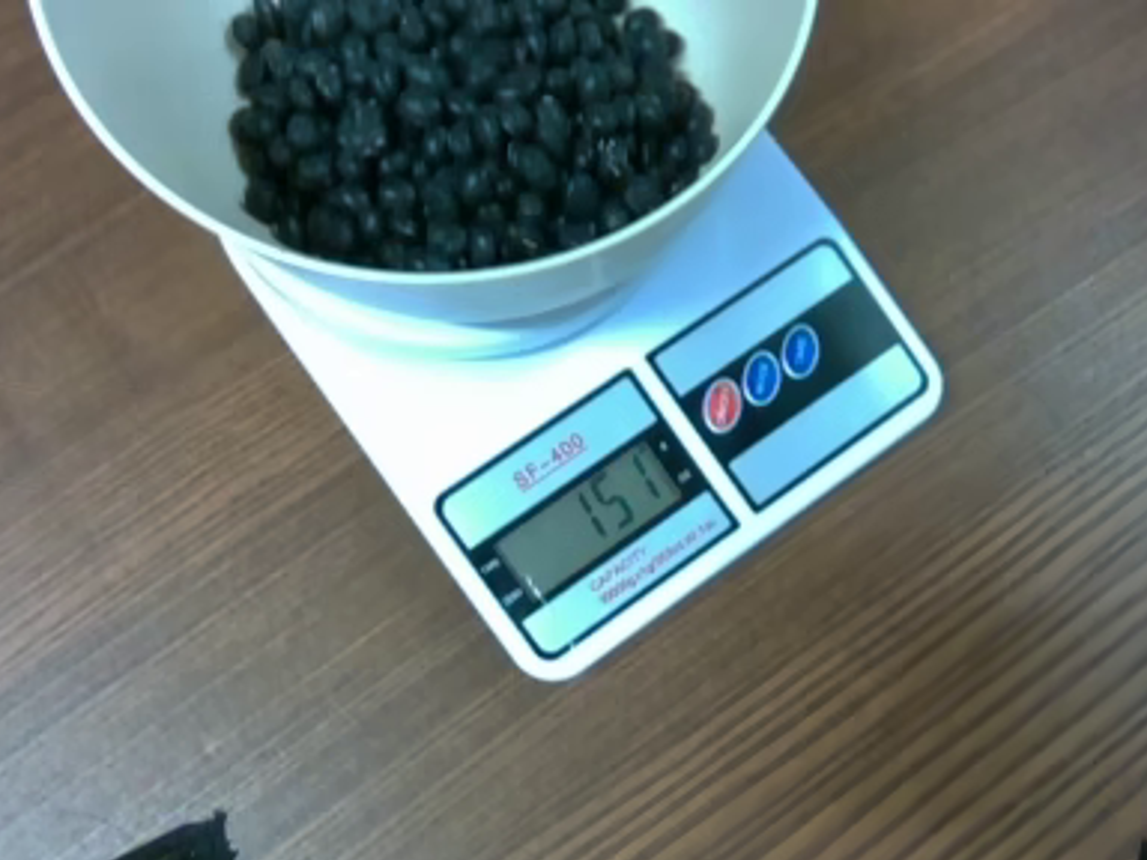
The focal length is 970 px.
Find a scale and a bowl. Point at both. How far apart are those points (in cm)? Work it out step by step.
Scale: at (595, 464), depth ~ 27.3 cm
Bowl: at (144, 55), depth ~ 22.0 cm
Difference across the image ~ 13.3 cm
Depth difference = 27.3 - 22.0 = 5.3 cm
Distance = sqrt(difference across the image**2 + depth difference**2) = sqrt(13.3**2 + 5.3**2) = 14.3 cm
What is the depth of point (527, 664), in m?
0.27
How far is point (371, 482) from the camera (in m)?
0.29
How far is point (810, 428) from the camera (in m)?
0.28
